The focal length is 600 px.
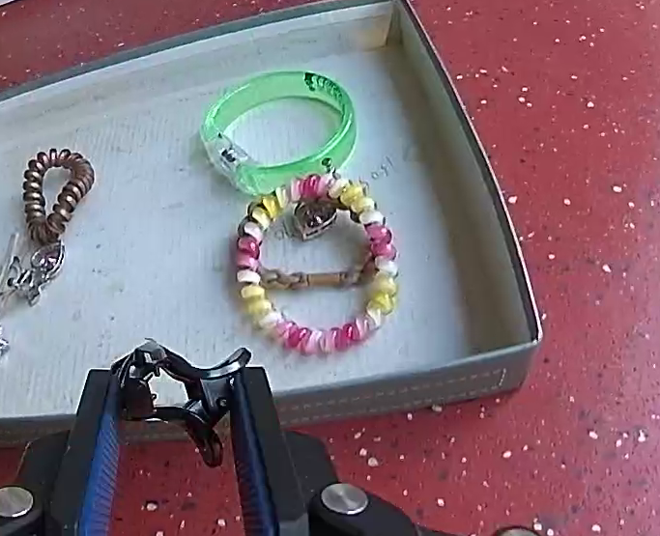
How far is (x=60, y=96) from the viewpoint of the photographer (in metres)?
0.31

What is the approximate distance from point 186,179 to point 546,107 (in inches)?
7.27

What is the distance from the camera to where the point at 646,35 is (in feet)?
0.98

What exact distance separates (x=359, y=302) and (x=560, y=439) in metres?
0.09

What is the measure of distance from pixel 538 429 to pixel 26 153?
310 millimetres

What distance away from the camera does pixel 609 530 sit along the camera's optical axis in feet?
0.57

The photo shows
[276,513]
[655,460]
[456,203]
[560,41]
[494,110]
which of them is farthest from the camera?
[560,41]

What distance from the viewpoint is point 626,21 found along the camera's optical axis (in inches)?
12.09

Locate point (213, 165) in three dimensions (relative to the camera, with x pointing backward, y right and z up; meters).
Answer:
(-0.283, -0.056, 0.050)

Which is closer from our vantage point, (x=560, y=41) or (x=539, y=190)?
(x=539, y=190)

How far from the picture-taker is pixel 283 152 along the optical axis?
0.28 m

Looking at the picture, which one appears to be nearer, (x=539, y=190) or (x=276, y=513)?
(x=276, y=513)

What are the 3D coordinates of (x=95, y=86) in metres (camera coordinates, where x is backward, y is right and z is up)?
(-0.311, -0.132, 0.106)

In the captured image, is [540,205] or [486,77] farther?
[486,77]

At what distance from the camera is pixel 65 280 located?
0.844ft

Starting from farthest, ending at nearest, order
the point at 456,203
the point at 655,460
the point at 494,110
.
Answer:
the point at 494,110 > the point at 456,203 > the point at 655,460

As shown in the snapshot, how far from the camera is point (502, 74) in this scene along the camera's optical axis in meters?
0.30

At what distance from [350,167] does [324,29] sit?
92 millimetres

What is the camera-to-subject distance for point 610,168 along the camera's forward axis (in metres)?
0.25

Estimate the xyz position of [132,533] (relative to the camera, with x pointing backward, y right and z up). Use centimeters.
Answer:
(-19.3, -6.7, -9.8)

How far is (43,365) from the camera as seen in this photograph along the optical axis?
0.23 metres

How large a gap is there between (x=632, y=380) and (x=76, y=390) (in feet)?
0.72

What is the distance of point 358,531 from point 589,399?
15.9 centimetres
